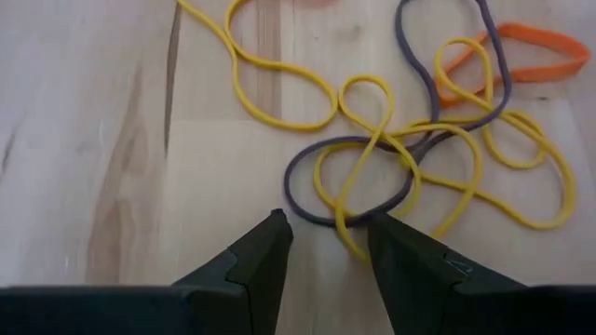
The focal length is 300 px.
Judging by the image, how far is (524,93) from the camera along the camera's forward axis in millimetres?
135

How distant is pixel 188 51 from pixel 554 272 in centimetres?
16.9

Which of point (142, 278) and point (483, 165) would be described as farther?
point (483, 165)

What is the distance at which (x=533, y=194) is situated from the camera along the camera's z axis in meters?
0.121

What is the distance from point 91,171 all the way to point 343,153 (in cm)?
9.3

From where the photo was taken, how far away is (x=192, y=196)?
109 millimetres

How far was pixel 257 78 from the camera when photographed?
0.124m

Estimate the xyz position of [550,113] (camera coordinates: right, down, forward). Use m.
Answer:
(0.111, -0.025, 0.133)

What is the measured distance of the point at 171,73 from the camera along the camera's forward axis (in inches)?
4.78

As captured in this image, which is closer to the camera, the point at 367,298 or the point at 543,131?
the point at 367,298

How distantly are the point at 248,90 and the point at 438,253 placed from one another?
9.1 centimetres

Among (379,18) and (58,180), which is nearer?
(58,180)

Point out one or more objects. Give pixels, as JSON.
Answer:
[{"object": "dark band", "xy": [341, 222]}]

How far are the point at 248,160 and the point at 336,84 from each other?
0.162ft

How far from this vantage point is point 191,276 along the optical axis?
6.2 centimetres

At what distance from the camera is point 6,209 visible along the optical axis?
102mm

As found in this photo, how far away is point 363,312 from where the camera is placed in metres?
0.104

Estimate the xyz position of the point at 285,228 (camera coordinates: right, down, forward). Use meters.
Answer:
(-0.005, 0.018, 0.095)
